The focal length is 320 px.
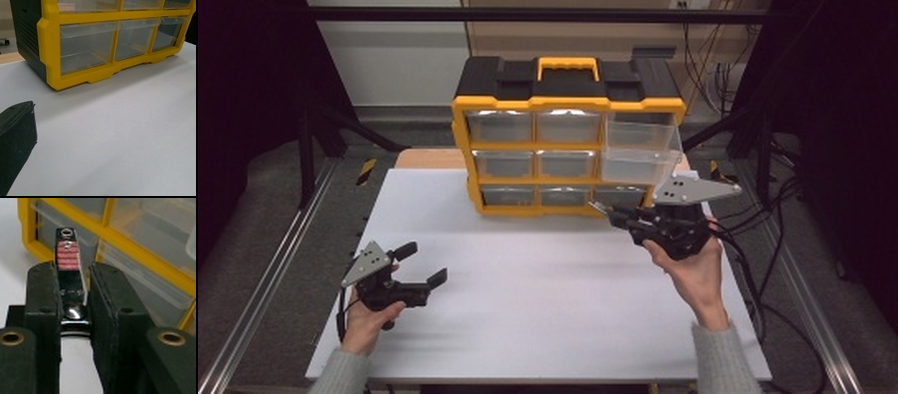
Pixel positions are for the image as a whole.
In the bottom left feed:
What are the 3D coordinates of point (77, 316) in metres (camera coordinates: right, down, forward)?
(-0.006, 0.006, 0.095)

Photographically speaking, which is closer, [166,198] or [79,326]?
[79,326]

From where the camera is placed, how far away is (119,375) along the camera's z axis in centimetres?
8.0

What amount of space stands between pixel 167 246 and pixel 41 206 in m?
0.177

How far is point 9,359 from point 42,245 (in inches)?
16.09

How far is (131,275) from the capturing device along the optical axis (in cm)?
34.8

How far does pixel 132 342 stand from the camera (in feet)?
0.252

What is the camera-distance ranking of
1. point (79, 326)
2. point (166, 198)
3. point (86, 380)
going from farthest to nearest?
point (86, 380)
point (166, 198)
point (79, 326)

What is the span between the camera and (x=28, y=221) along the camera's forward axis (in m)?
0.429

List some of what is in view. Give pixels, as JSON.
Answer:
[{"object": "red label", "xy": [68, 255]}]

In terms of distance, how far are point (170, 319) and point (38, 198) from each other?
217 mm

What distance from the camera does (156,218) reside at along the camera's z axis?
30.4cm

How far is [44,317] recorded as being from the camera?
75 millimetres

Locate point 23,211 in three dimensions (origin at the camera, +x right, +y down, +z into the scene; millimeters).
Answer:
(-103, -117, 421)

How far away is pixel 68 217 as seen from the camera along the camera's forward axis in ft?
1.221

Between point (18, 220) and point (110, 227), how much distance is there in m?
0.242

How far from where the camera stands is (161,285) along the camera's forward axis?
1.081 ft

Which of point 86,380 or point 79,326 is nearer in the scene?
point 79,326
